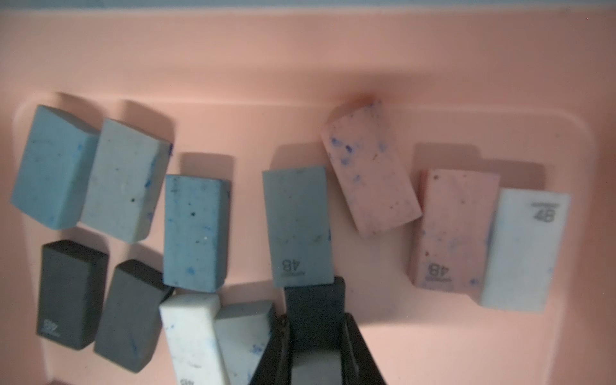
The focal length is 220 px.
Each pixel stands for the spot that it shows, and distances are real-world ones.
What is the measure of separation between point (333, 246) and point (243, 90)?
7.1 centimetres

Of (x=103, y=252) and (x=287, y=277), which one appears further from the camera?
(x=103, y=252)

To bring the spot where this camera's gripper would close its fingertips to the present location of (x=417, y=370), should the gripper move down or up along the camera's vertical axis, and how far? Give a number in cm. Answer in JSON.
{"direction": "down", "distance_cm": 2.5}

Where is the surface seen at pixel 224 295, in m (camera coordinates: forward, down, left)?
(0.100, 0.042, 0.039)

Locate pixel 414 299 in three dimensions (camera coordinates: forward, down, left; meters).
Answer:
(0.099, 0.043, -0.048)

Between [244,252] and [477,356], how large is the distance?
117mm

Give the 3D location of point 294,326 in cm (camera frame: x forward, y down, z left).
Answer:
(8.3, 4.6, 0.6)

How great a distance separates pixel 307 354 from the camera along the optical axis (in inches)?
3.29

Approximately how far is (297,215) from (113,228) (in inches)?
3.31

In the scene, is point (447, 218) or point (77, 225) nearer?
point (447, 218)

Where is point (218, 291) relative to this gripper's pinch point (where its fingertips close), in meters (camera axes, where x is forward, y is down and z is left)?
(0.005, -0.011, 0.043)

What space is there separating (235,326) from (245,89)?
0.090 metres

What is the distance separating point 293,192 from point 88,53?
0.279 feet

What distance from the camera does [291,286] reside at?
0.085 metres

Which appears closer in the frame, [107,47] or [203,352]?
[107,47]

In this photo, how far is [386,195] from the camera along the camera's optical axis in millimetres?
82

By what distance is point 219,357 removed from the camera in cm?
9.4

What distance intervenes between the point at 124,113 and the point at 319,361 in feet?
0.418

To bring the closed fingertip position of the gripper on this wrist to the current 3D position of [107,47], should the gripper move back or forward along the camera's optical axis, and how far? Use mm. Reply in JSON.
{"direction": "back", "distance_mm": 22}

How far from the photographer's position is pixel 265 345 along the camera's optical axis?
91mm

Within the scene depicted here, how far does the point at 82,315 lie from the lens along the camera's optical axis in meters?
0.101

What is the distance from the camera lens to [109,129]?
0.089 meters

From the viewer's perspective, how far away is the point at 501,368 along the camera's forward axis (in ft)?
0.328

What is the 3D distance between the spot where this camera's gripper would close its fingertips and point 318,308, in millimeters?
16

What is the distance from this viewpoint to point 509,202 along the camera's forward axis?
0.270 ft
